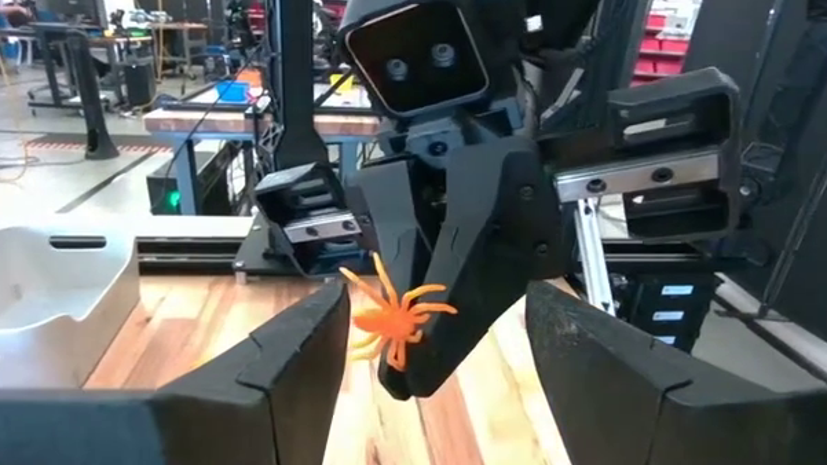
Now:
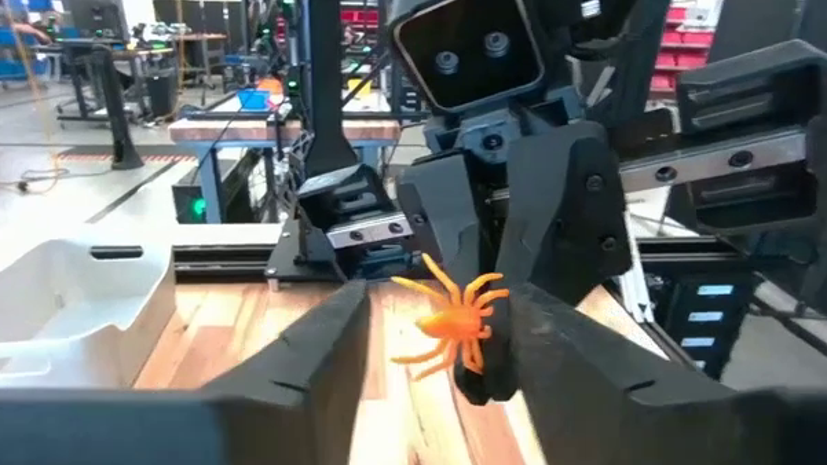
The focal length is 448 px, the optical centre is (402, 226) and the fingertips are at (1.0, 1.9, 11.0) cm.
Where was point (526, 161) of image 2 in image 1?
[463, 170]
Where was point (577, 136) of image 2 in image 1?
[509, 149]
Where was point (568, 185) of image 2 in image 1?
[501, 194]
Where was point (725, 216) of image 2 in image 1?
[653, 226]
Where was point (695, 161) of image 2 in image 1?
[623, 175]
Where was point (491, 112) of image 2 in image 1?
[437, 120]
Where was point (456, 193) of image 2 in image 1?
[398, 197]
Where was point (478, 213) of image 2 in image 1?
[417, 218]
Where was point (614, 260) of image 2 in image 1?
[546, 265]
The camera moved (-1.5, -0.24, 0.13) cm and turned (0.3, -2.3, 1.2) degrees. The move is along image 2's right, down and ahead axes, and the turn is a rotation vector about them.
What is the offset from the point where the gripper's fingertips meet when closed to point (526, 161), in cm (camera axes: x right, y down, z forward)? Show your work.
Same point in image 1: (463, 170)
Lens distortion: small
Corrected for the turn = (463, 170) rotated by (-0.3, 2.3, -1.2) degrees = (480, 171)
Shift in x = 480 - 526 = -46 px
Pixels from centre = 480 - 402 = 78 px
Depth = (focal length * move right - pixels from centre * move ahead) / shift = (448 * (-1.5) - 78 * 0.13) / (-46) = (-672 - 10.14) / (-46) = -682.14 / (-46) = 14.8 cm
Right of the camera = (x - centre x) * depth / focal length = (526 - 402) * 14.8 / 448 = 4.1 cm
Down from the camera = (y - centre y) * depth / focal length = (161 - 226) * 14.8 / 448 = -2.1 cm
Offset = (right, down, depth) - fingertips = (4.1, -2.1, 14.8) - (1.0, 1.9, 11.0) = (3.1, -4.0, 3.8) cm
Between the fingers? no
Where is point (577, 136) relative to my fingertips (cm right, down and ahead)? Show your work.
Same point in image 1: (509, 149)
Lens distortion: small
Corrected for the turn = (509, 149) rotated by (-0.3, 2.3, -1.2) degrees = (526, 148)
Shift in x = 526 - 577 = -51 px
Pixels from centre = 526 - 402 = 124 px
Depth = (focal length * move right - pixels from centre * move ahead) / shift = (448 * (-1.5) - 124 * 0.13) / (-51) = (-672 - 16.12) / (-51) = -688.12 / (-51) = 13.5 cm
Right of the camera = (x - centre x) * depth / focal length = (577 - 402) * 13.5 / 448 = 5.3 cm
Down from the camera = (y - centre y) * depth / focal length = (136 - 226) * 13.5 / 448 = -2.7 cm
Offset = (right, down, depth) - fingertips = (5.3, -2.7, 13.5) - (1.0, 1.9, 11.0) = (4.3, -4.6, 2.5) cm
Between the fingers? no
